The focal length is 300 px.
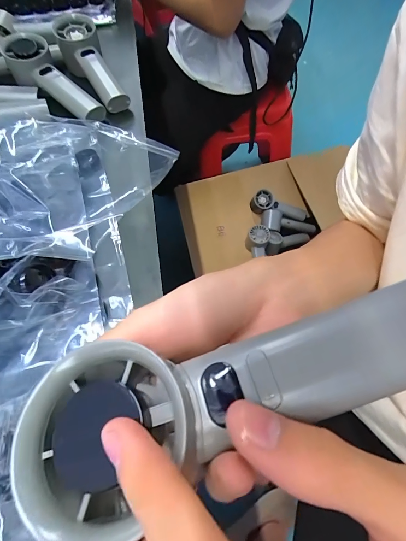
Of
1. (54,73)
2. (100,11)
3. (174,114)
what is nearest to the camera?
(54,73)

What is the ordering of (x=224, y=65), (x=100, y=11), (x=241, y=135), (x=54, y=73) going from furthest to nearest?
(x=241, y=135) → (x=224, y=65) → (x=100, y=11) → (x=54, y=73)

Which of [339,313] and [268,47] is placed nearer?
[339,313]

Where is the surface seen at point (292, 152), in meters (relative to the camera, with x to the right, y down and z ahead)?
(0.279, -0.367, 0.928)

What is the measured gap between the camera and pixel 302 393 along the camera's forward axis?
10.3 cm

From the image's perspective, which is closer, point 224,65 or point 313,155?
point 224,65

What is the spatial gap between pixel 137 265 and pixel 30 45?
357 millimetres

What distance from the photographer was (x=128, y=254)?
10.86 inches

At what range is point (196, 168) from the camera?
3.014 ft

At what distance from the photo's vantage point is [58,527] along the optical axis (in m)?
0.090

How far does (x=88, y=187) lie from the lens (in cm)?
33.5

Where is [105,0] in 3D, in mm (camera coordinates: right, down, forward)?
(-176, -486, 527)

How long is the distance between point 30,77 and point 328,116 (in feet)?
2.644

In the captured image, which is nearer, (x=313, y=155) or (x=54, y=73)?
(x=54, y=73)

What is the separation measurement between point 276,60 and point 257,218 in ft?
1.327

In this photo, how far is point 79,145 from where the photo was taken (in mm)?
348

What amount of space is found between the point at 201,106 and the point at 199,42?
0.134 m

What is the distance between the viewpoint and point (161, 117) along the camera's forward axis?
71.3 centimetres

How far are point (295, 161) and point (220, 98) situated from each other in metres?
0.299

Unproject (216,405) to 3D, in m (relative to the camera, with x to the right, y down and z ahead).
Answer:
(0.005, 0.045, 0.104)

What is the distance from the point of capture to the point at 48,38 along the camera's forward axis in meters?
0.427

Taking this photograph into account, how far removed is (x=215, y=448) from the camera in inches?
4.09

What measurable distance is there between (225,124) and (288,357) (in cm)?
80.1
